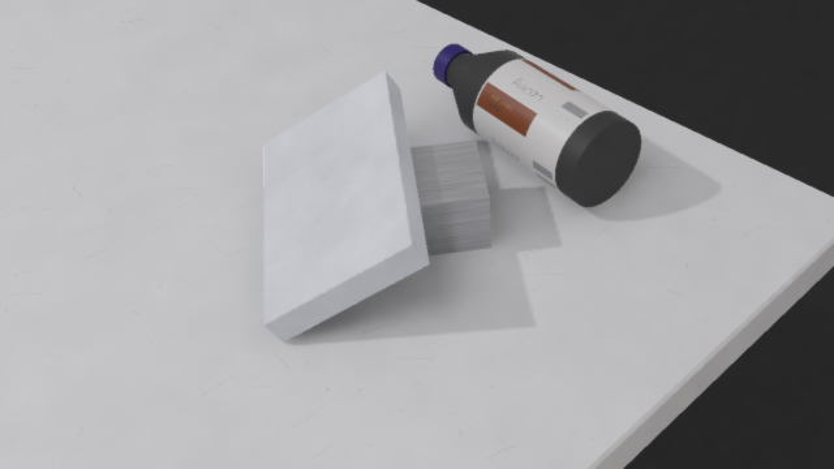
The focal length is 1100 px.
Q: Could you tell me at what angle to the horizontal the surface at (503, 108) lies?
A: 53 degrees
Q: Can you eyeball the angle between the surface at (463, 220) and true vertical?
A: 0 degrees
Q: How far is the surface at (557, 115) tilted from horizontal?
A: 25 degrees
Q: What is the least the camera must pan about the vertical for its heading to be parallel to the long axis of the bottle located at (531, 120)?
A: 33 degrees
